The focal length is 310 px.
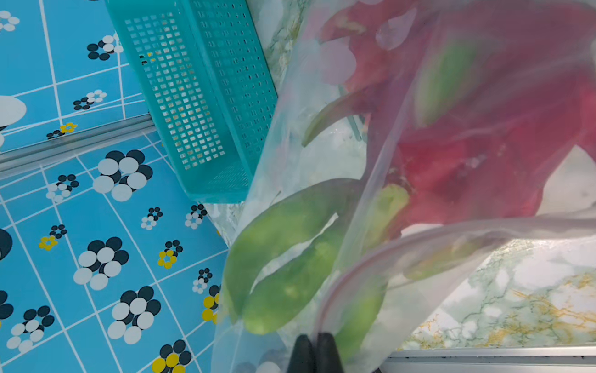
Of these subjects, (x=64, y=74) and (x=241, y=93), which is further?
(x=64, y=74)

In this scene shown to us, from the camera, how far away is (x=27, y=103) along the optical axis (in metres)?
0.654

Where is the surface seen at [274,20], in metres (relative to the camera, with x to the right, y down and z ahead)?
(-0.028, -0.196, 0.383)

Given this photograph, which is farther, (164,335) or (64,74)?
(164,335)

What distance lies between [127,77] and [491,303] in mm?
836

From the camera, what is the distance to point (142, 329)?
2.431 feet

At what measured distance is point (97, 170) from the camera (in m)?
0.803

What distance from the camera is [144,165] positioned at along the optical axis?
33.79 inches

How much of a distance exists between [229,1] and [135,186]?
23.82 inches

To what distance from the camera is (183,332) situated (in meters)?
0.778

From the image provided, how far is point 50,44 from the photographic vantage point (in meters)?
0.578

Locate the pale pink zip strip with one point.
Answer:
(351, 279)

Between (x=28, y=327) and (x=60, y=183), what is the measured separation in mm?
297

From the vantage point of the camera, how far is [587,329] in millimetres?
260

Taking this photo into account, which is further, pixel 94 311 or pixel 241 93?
pixel 94 311

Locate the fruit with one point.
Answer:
(503, 112)

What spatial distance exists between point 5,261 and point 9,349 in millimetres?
166

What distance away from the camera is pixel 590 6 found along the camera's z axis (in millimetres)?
189

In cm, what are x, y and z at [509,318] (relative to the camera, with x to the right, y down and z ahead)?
(20.9, 12.1, 30.5)
